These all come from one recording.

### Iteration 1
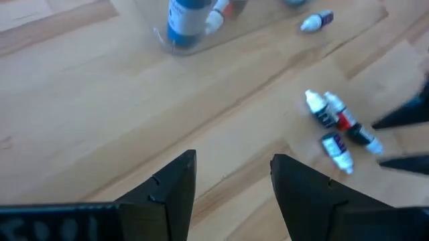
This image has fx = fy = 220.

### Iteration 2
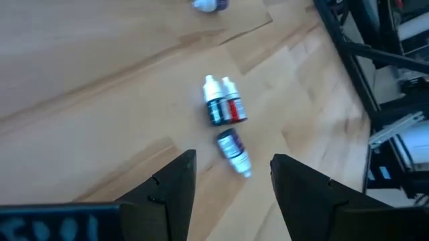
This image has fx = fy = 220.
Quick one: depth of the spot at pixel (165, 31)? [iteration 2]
About 20.3 centimetres
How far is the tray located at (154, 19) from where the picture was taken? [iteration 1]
About 26.4 centimetres
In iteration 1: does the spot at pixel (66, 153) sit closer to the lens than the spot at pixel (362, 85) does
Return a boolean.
True
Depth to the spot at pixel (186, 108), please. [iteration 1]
About 24.9 centimetres
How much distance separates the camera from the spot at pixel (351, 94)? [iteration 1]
About 30.8 centimetres
